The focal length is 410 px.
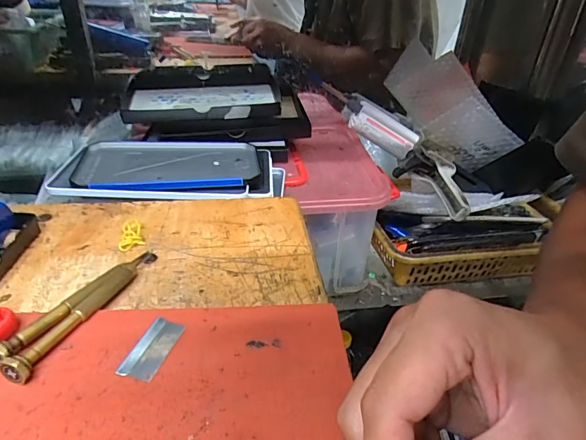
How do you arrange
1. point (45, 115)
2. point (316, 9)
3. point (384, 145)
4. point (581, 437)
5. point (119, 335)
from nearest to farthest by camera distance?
1. point (581, 437)
2. point (119, 335)
3. point (384, 145)
4. point (45, 115)
5. point (316, 9)

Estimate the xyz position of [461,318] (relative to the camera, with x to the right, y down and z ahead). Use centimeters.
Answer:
(6.4, 3.7, 15.5)

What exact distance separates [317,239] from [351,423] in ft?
1.089

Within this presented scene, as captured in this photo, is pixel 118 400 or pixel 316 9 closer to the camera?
pixel 118 400

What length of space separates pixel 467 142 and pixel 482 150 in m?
0.025

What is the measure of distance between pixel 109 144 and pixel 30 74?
14.54 inches

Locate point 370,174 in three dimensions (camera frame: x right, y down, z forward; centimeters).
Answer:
(9.2, -5.4, 49.0)

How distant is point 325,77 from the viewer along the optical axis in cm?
56.1

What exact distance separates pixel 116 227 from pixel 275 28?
0.718 metres

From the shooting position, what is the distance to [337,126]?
58.7cm

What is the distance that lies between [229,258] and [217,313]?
5.9cm

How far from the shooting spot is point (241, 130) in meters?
0.475

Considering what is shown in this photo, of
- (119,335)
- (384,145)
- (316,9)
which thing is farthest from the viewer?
(316,9)

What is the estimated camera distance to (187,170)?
0.420 meters

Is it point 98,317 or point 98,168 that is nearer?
point 98,317

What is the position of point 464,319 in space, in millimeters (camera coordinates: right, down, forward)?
(65, 38, 155)

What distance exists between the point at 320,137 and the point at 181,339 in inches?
15.82

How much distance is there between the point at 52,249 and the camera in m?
0.294

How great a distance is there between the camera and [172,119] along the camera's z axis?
453 mm

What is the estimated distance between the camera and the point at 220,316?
0.786ft

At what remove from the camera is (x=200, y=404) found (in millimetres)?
192

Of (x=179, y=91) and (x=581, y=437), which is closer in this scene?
(x=581, y=437)

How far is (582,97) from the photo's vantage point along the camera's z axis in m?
0.605
